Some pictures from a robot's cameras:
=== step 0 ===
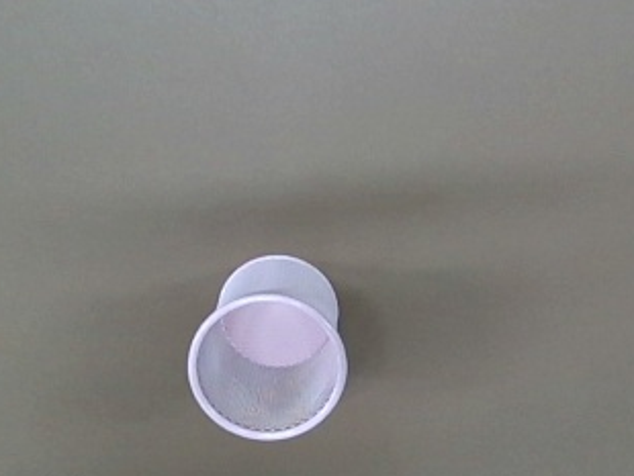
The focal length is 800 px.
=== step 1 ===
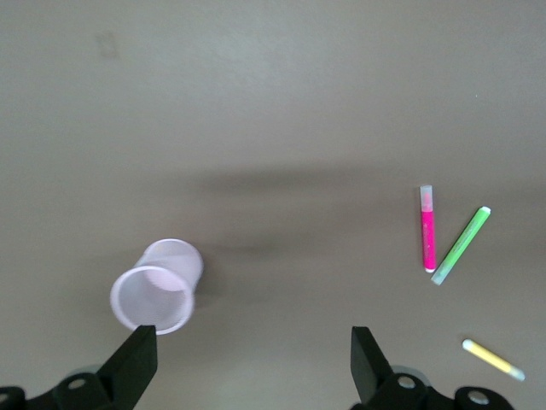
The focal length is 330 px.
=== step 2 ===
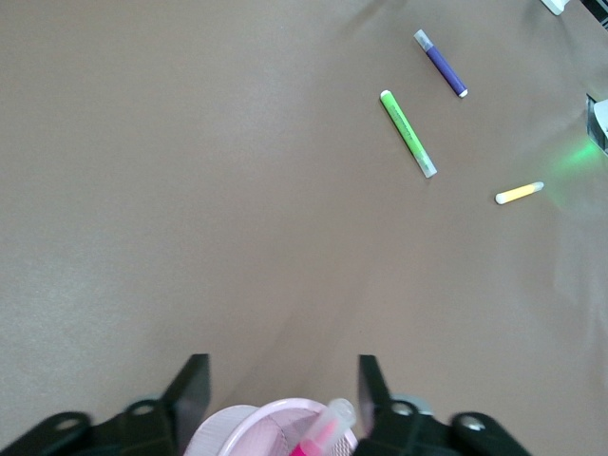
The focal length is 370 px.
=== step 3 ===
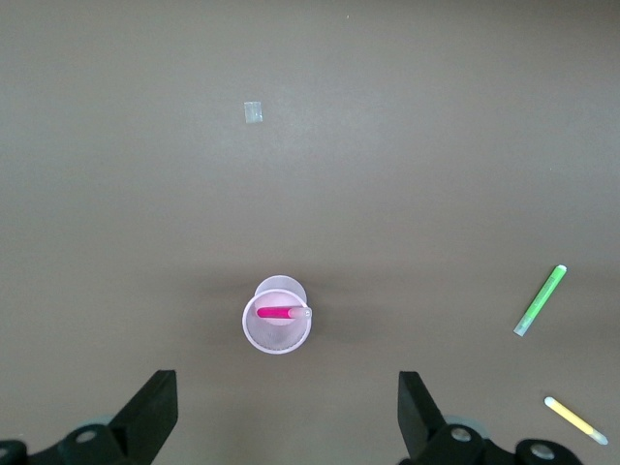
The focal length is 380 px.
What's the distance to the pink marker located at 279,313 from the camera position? 53.8 centimetres
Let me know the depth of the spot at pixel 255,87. 54.7 centimetres
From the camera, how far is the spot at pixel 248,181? 56.3 centimetres
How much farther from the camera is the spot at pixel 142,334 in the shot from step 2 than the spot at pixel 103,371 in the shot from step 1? 14.5 centimetres
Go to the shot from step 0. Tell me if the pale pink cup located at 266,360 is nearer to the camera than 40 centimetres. Nope
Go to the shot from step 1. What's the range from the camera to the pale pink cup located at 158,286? 46.5 centimetres
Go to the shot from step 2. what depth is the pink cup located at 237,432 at 17.8 centimetres
